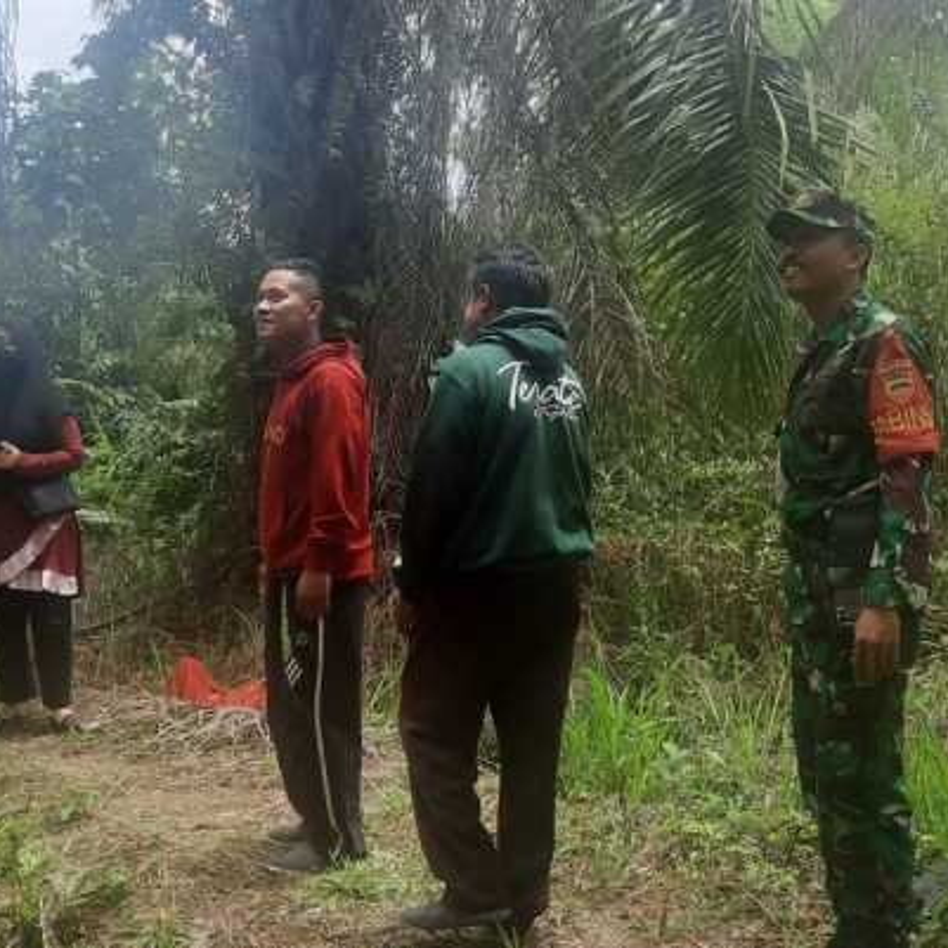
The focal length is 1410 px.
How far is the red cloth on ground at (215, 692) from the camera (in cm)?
552.7
